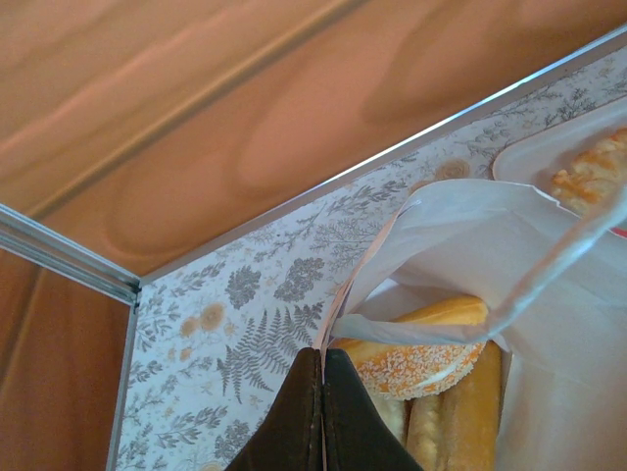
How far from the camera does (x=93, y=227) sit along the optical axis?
0.575 metres

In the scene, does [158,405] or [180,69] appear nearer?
[180,69]

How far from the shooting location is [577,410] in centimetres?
26.5

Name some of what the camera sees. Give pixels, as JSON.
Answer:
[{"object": "sesame-topped roll", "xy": [421, 364]}, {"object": "white paper bag", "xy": [460, 231]}]

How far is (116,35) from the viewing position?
0.384 metres

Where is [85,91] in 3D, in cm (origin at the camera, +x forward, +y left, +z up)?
(42.1, 25.4, 15.9)

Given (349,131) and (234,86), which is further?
(349,131)

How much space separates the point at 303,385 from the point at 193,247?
60.4 centimetres

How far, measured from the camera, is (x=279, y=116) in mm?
483

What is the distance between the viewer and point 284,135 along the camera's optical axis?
50.6cm

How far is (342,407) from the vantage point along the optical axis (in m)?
0.064

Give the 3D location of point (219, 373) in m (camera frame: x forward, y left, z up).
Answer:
(0.461, 0.114, -0.168)

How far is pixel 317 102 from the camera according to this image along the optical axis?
47.7cm

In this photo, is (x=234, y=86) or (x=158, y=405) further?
(x=158, y=405)

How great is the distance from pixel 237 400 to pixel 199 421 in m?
0.057

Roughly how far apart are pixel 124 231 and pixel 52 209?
0.099 meters

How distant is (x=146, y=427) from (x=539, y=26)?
26.67 inches

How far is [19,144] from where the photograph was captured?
0.453 metres
